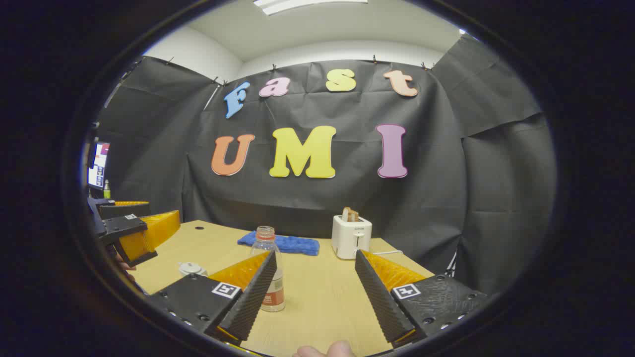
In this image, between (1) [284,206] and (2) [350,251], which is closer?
(2) [350,251]

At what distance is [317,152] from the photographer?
0.793 metres

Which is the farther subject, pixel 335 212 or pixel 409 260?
pixel 335 212

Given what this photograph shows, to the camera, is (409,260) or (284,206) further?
(284,206)

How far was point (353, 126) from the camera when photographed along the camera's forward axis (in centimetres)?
78.3

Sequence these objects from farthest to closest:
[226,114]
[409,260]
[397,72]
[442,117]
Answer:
[226,114], [397,72], [442,117], [409,260]

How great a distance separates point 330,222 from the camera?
0.770m

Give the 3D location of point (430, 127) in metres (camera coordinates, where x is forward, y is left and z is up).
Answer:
(0.664, -0.623, 0.346)

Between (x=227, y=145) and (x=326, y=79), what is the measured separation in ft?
2.737

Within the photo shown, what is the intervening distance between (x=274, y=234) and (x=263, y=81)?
1.285 meters

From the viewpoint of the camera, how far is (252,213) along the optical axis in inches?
31.78

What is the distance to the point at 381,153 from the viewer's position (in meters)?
0.731

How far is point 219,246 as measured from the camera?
0.524 m

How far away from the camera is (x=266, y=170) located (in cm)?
82.2

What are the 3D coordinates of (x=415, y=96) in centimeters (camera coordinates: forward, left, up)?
(70.1, -60.3, 60.2)

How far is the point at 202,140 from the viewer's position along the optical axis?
0.972 m

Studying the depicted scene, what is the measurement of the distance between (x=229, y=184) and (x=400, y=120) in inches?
42.11

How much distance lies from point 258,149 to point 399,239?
94.8 cm

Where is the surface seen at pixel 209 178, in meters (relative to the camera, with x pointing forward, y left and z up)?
(0.878, 0.732, 0.026)

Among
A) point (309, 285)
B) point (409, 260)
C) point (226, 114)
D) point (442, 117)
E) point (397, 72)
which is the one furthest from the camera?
point (226, 114)

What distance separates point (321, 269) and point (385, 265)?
0.448 metres

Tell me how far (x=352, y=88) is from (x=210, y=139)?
3.553ft

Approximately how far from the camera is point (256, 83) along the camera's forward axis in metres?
0.966
